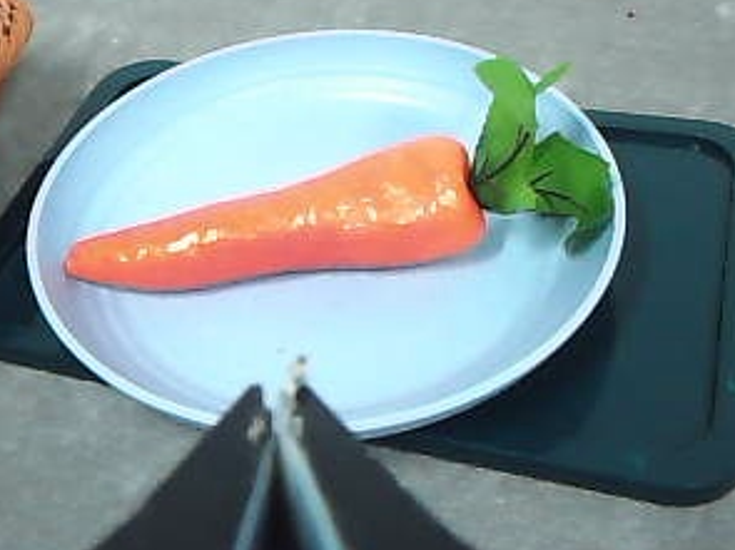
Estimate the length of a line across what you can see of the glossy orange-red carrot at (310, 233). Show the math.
Actual size ≈ 11.9 cm
Endpoints: (119, 288), (468, 188)
Size in pixels = √((468 − 119)² + (288 − 188)²) = 363 px
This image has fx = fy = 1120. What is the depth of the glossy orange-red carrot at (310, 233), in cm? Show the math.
Distance from the camera = focal length × actual size ÷ size in pixels = 1120 × 11.9 ÷ 363 = 36.7 cm
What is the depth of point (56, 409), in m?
0.36
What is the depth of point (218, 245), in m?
0.36
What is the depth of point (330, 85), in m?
0.43
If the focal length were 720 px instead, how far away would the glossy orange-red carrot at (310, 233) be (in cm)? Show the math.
Distance from the camera = focal length × actual size ÷ size in pixels = 720 × 11.9 ÷ 363 = 23.6 cm
